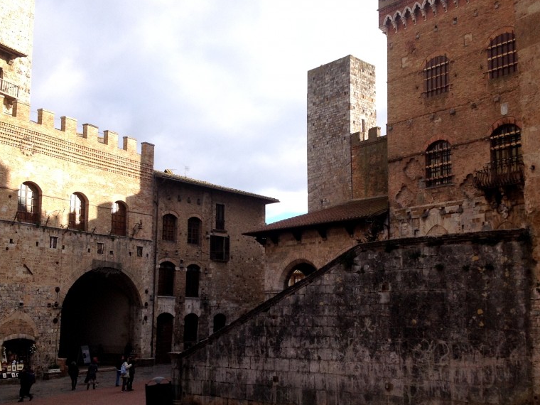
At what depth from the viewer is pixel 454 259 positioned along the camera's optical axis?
11.7 metres

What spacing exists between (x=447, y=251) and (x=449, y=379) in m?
2.38

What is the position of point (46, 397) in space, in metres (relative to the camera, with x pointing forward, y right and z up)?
(21.10, -7.71, -6.73)

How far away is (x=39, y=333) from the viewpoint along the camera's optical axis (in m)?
26.6

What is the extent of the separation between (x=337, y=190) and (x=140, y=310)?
11665 millimetres

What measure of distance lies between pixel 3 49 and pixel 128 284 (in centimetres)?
1256

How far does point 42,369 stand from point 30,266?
4528 millimetres

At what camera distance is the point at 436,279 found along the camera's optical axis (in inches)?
468

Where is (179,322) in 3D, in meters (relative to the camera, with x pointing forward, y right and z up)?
(32.96, -4.85, -6.45)

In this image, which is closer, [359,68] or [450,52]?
[450,52]

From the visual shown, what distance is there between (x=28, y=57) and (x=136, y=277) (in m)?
12.1

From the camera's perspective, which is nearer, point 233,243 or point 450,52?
point 450,52

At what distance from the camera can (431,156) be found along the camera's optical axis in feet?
76.5

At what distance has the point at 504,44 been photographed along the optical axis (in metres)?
21.7

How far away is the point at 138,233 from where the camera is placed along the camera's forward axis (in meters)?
31.3

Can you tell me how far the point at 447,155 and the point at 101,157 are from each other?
1652 cm

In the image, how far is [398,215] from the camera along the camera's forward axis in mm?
23684

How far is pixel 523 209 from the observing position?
2025 centimetres

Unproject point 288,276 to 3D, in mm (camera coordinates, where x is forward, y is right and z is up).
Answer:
(27758, 845, -3308)

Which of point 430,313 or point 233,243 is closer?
point 430,313

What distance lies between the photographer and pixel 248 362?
1424 cm

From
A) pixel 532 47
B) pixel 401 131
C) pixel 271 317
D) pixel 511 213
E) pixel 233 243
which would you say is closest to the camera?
pixel 532 47

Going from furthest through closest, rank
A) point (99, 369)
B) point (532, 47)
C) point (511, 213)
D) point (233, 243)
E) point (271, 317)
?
point (233, 243)
point (99, 369)
point (511, 213)
point (271, 317)
point (532, 47)
